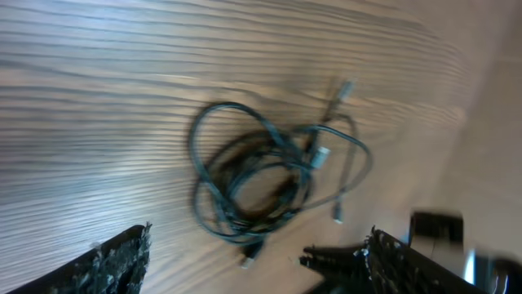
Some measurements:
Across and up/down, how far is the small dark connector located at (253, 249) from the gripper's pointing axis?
1.0 cm left, 18.3 cm down.
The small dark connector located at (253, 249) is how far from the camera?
Around 32.5 cm.
